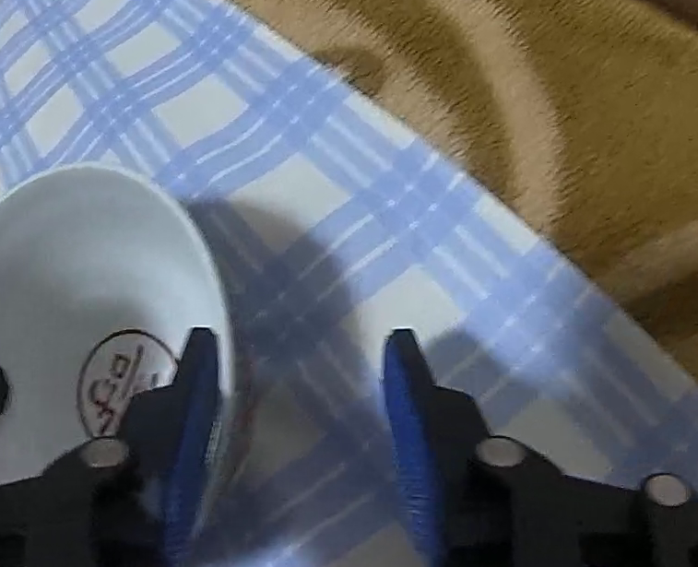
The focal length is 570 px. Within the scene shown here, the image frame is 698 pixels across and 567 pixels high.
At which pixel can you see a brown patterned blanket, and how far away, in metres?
(581, 96), 0.158 metres

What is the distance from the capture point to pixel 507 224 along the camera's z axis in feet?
0.501

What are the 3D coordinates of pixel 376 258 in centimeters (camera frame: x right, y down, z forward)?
(0.8, -0.7, 16.1)

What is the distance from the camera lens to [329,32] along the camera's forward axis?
0.194 meters

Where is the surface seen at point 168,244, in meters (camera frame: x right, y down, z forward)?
(-0.048, -0.010, 0.147)

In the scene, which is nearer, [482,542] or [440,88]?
[482,542]

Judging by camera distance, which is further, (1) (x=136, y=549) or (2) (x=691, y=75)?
(2) (x=691, y=75)

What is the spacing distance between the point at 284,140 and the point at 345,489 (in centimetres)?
11.1

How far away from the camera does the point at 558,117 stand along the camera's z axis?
0.158 metres

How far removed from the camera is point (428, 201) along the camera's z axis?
0.162 meters

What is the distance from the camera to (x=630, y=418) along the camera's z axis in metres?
0.127

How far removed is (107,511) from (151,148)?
0.153 m

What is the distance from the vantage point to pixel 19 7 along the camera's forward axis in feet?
0.894

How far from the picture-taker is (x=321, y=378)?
15.3 centimetres

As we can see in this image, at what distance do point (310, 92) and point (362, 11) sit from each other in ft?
0.130

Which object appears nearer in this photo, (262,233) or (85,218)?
(85,218)

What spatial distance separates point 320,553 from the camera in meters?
0.135

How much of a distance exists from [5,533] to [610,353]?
0.134m
